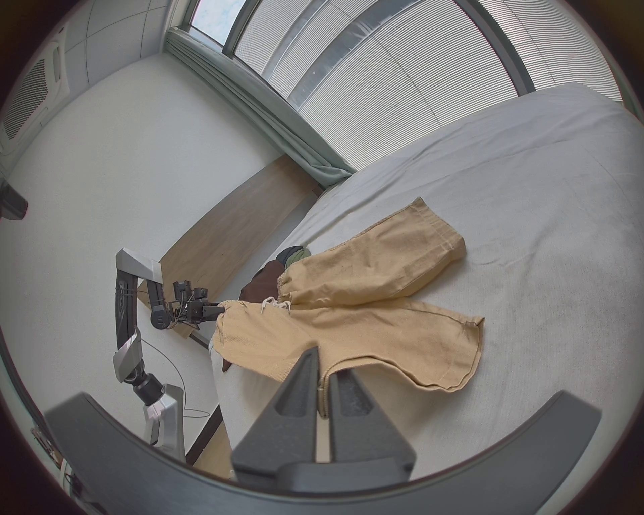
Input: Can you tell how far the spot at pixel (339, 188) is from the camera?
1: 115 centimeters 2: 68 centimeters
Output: 1
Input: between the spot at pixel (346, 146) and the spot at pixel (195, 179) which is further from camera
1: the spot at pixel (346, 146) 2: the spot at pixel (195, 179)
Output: 1
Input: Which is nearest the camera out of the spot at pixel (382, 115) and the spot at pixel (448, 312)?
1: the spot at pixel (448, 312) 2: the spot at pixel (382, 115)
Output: 1
